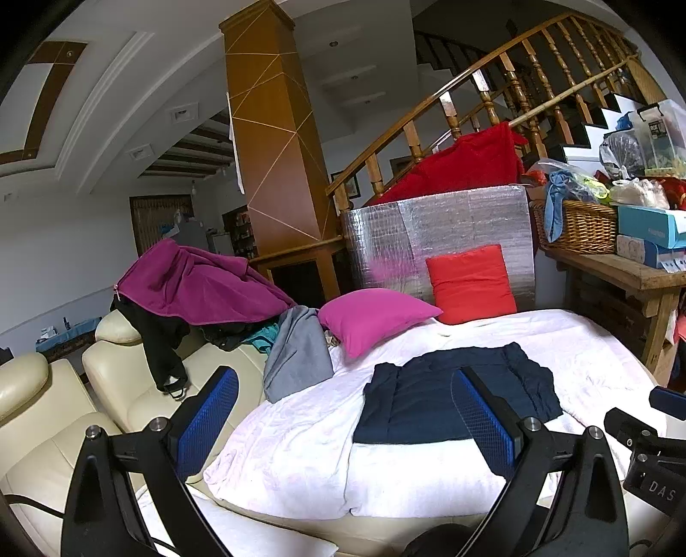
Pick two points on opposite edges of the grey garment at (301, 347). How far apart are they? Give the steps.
True span ≈ 23.4 cm
Opposite edges: (266, 361), (326, 339)
Apparent span = √((326 - 266)² + (361 - 339)²) = 64 px
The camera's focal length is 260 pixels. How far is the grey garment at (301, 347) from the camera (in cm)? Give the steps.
Depth = focal length × true span / apparent span = 260 × 23.4 / 64 = 95.1 cm
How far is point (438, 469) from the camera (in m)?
0.40
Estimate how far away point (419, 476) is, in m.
0.41
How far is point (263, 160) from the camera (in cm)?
116.7
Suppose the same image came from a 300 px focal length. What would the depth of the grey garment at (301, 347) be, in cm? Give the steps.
Depth = focal length × true span / apparent span = 300 × 23.4 / 64 = 109.7 cm
